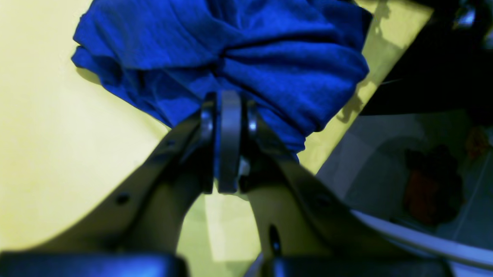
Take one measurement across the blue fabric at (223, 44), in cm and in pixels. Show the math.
Physical size ~ 21.4 cm
Edge pixels: (82, 15), (366, 74)
Size in the image = sqrt((366 - 82)**2 + (74 - 15)**2) = 290 px
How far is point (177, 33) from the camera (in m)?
0.14
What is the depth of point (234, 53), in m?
0.17
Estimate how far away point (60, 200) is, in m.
0.17
